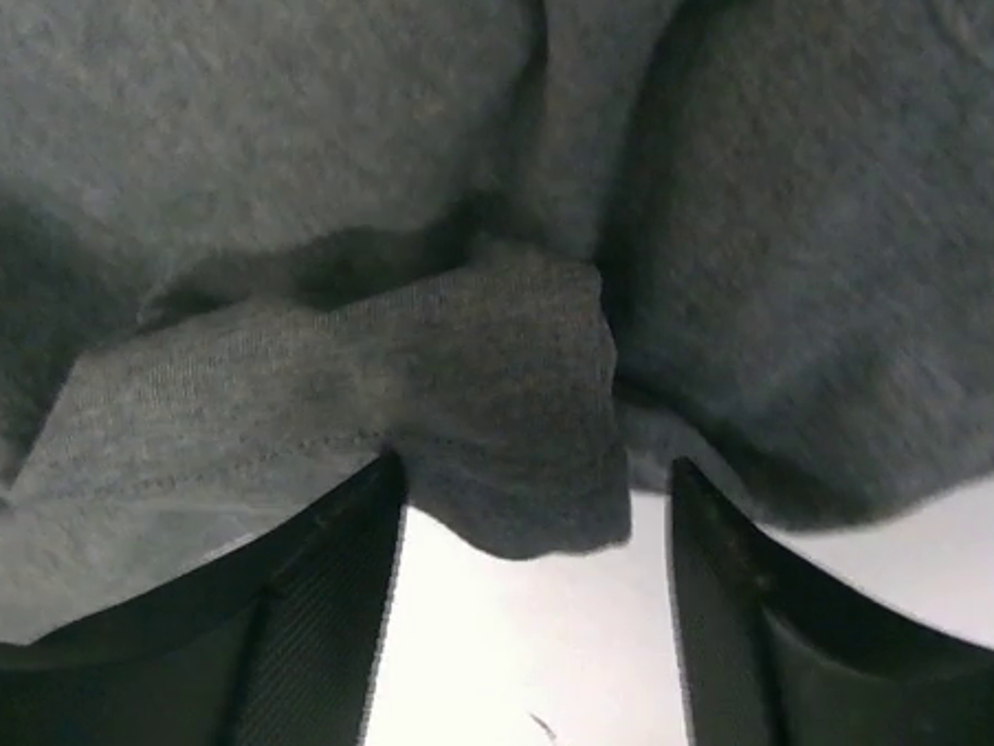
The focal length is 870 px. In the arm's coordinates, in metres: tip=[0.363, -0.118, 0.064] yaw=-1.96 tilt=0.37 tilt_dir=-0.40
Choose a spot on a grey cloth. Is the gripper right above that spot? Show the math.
Grey cloth: pixel (825, 168)
Going straight down, the gripper lands at: (530, 470)
Offset right in the image ≈ 0.044 m
Offset up in the image ≈ 0.051 m
Image right, in the arm's axes = (cos(yaw), sin(yaw)) = (cos(-1.96), sin(-1.96)) = (-0.379, -0.925)
Image up, in the arm's axes = (-sin(yaw), cos(yaw)) = (0.925, -0.379)
Move = offset right × image right + offset up × image up = 0.044 × (-0.379, -0.925) + 0.051 × (0.925, -0.379) = (0.030, -0.060) m
New position = tip + move = (0.363, -0.118) + (0.030, -0.060) = (0.393, -0.178) m
Length of the move = √(0.030² + (-0.060)²) = 0.067 m
Lined up (within 0.02 m)? 0.067 ≥ 0.02, so no
